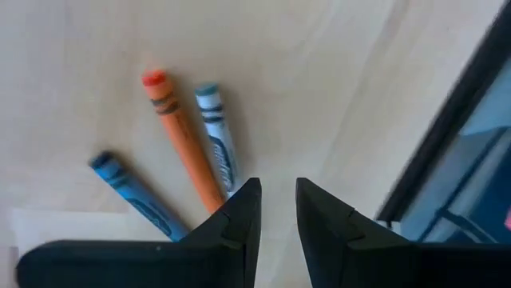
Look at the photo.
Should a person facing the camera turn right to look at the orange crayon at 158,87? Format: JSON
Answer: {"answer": "yes"}
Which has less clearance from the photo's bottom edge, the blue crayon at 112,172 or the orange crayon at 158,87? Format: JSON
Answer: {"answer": "the blue crayon"}
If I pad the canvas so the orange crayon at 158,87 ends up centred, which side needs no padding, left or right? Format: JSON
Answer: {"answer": "right"}
